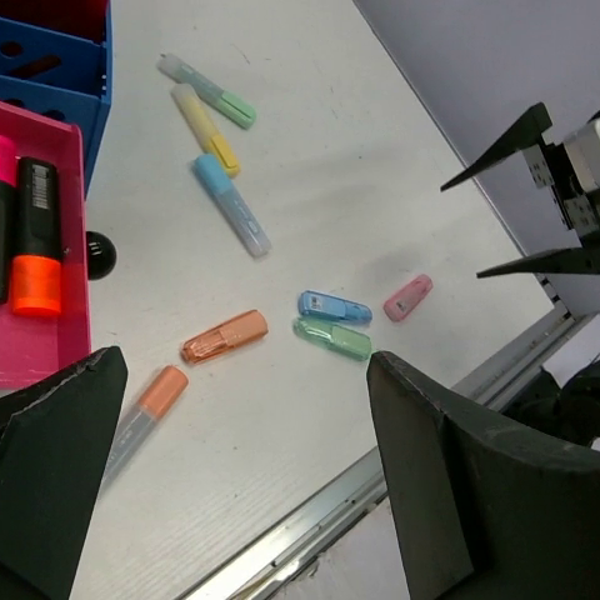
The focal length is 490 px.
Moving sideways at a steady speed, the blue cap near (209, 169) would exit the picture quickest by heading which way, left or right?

left

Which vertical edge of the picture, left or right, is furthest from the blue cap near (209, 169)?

right

